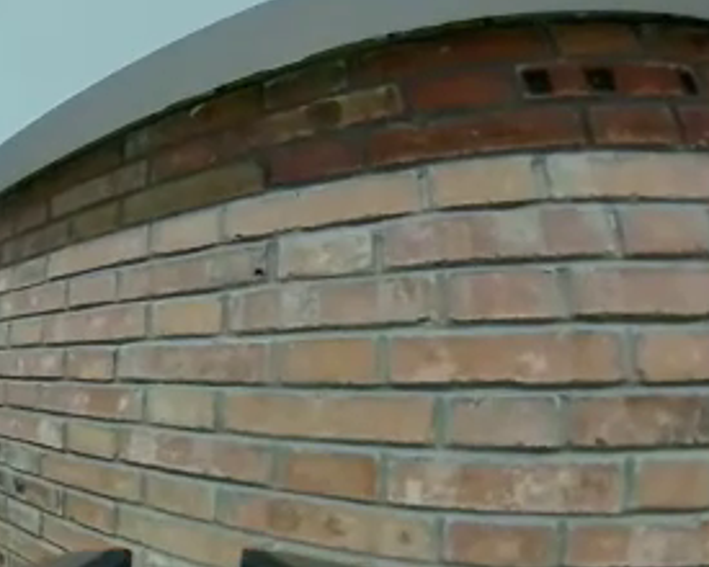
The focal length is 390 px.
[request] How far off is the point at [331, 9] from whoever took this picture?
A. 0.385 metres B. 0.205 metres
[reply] A
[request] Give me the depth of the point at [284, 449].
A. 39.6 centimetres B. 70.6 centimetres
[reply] A
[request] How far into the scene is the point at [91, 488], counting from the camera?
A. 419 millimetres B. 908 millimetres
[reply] A
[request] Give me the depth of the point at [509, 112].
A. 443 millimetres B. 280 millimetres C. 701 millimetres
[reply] A
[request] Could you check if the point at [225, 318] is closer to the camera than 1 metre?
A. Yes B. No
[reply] A
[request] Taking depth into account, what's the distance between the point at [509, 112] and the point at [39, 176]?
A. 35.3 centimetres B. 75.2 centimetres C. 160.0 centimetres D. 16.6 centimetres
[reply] B
